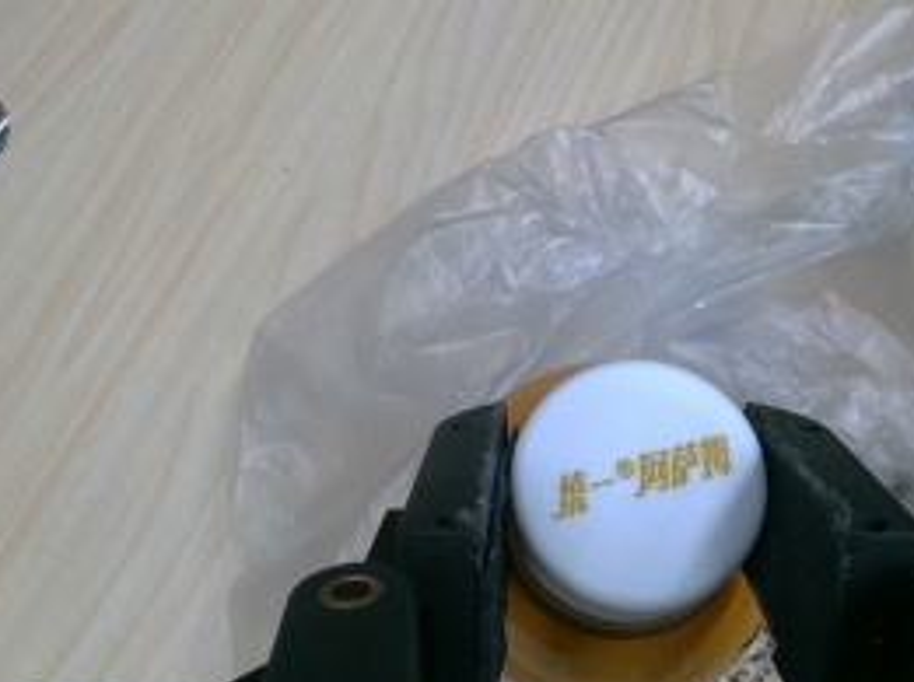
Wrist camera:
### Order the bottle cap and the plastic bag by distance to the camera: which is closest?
The bottle cap.

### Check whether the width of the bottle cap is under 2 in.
Yes.

